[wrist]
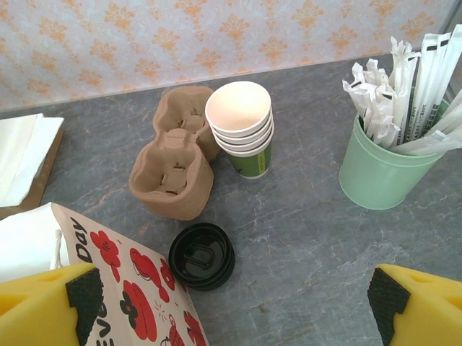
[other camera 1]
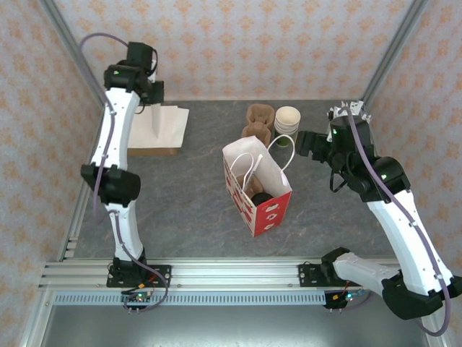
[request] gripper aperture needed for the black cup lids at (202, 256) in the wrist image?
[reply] About 8.9 cm.
